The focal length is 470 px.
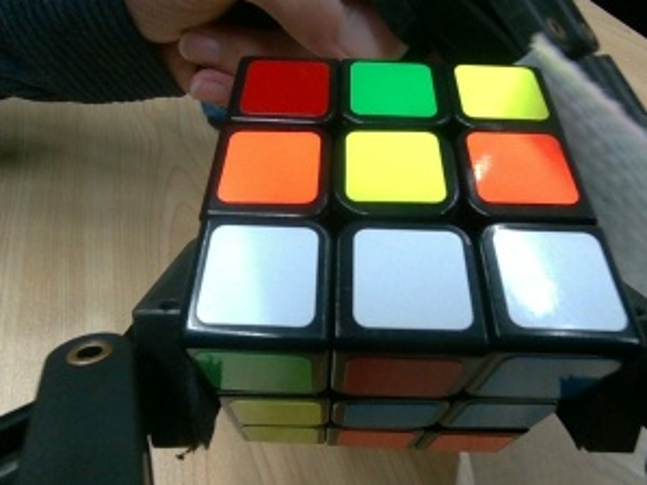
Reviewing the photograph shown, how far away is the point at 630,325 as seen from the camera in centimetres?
6.1

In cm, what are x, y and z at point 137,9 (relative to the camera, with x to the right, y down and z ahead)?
(-5.4, -6.8, 13.7)

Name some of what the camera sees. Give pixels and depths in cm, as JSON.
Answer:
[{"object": "cube", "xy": [401, 200], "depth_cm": 7.2}]

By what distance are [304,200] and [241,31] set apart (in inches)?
3.56

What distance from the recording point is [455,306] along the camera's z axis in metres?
0.063

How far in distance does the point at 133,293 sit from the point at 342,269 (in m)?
0.165

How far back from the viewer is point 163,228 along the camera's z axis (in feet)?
0.763

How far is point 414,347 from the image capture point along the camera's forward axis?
2.41 inches

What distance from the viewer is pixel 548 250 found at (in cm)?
6.7

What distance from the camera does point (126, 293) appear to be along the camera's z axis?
205 mm

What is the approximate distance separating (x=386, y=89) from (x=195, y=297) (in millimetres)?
49

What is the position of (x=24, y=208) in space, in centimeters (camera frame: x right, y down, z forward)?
(-14.6, -1.6, 23.0)

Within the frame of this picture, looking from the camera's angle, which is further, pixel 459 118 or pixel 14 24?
pixel 14 24

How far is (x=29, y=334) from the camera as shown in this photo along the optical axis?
0.188m

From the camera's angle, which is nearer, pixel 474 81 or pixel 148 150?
pixel 474 81

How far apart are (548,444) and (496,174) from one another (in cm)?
15.5

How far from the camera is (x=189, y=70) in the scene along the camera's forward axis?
6.10 inches
